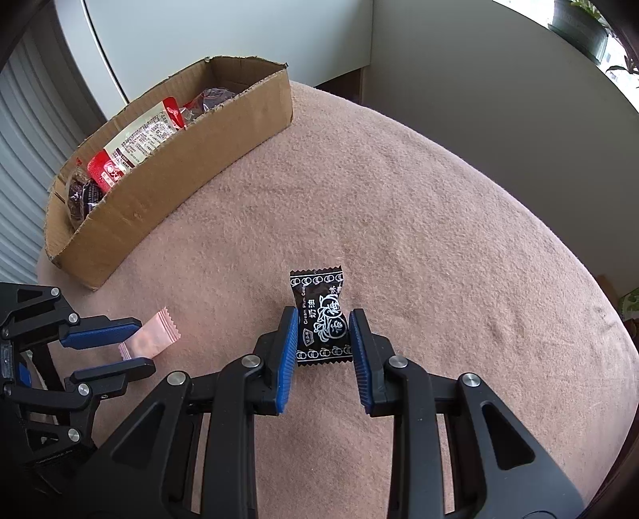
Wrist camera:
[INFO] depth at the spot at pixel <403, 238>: 158mm
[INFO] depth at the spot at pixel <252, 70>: 196mm
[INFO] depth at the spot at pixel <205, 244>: 162mm
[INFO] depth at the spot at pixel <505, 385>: 108mm
